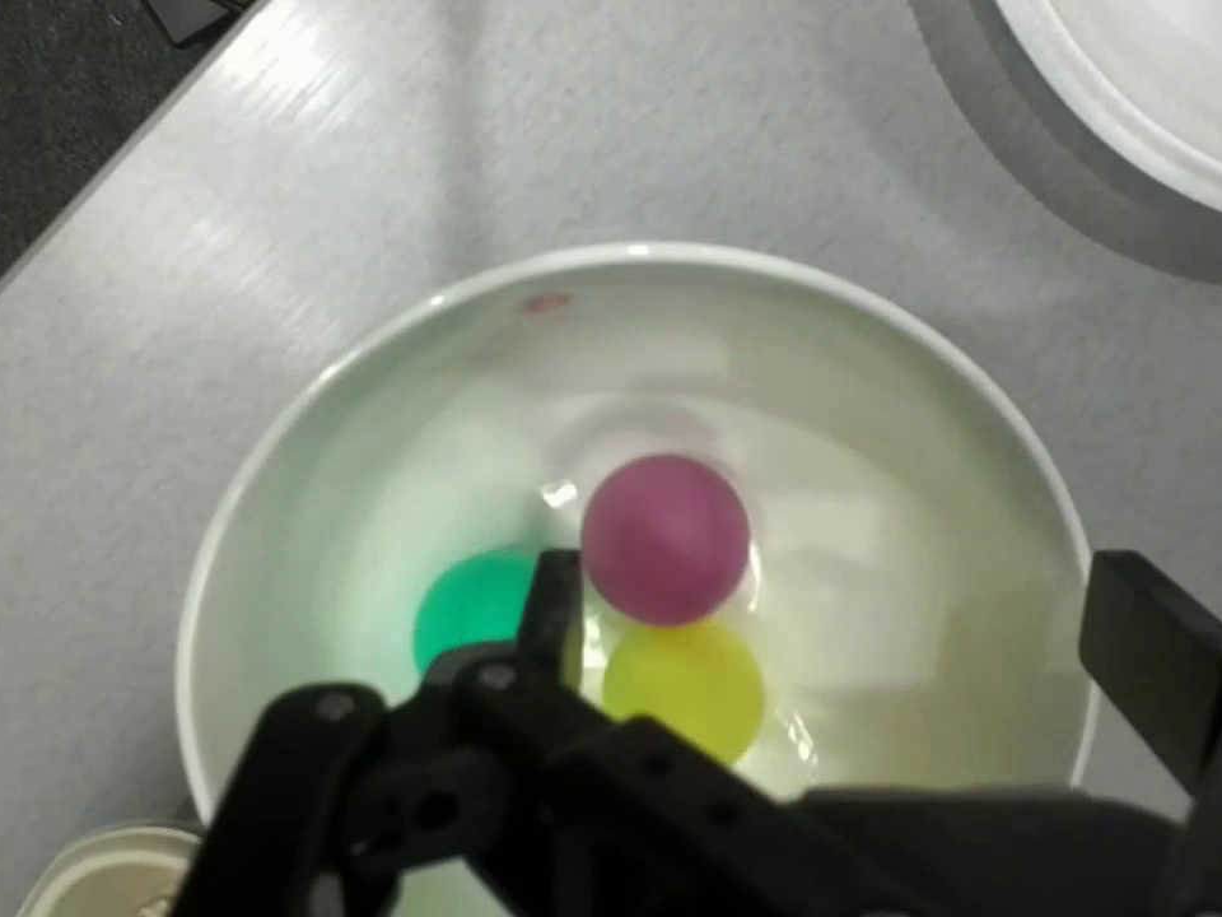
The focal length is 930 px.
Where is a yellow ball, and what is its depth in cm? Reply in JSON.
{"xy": [681, 670], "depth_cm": 21.1}
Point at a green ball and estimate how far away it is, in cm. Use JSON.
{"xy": [472, 603], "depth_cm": 21.3}
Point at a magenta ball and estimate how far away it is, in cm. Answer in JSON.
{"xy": [665, 517], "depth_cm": 19.8}
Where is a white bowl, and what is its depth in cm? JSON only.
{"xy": [609, 354], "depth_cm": 19.9}
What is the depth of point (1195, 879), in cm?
7.4
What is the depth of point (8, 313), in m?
0.23
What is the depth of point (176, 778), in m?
0.26
